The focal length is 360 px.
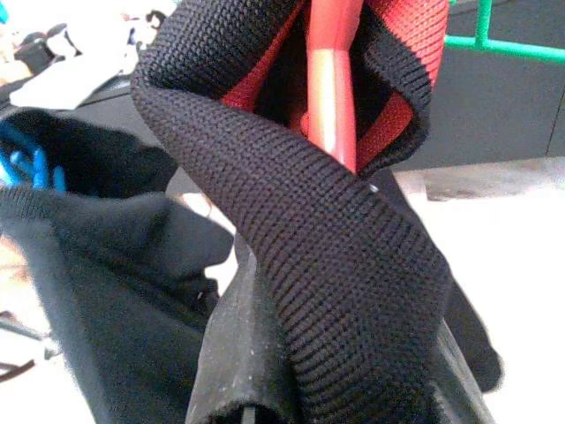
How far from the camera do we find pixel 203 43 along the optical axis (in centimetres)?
6.0

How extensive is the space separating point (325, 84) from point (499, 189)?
1067 mm

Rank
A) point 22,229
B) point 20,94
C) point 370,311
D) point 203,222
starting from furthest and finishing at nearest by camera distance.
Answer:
point 20,94, point 203,222, point 22,229, point 370,311

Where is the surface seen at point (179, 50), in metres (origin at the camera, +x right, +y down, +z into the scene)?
(-0.017, -0.027, 0.060)

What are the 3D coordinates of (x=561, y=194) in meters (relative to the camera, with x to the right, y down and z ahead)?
(0.709, -0.042, 0.897)

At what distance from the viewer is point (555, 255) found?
806mm

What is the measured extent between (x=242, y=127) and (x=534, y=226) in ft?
3.347

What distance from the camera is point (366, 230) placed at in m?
0.054

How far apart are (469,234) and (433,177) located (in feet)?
0.738

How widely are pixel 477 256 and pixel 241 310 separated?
3.071 ft

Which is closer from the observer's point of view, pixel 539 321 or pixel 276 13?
pixel 276 13

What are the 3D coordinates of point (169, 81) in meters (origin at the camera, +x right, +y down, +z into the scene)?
(-0.020, -0.023, 0.062)

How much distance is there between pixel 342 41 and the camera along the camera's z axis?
6.5 centimetres

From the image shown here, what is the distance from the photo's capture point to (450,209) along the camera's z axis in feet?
3.178

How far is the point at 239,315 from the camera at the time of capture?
0.206 ft

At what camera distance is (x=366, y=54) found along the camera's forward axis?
67 millimetres

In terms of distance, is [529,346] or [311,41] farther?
[529,346]

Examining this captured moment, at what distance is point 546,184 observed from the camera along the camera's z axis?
93.0 centimetres

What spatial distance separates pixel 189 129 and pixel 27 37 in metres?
1.408

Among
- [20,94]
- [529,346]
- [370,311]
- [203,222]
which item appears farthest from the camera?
[20,94]

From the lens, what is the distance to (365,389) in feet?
0.173

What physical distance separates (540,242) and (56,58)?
1.434 metres
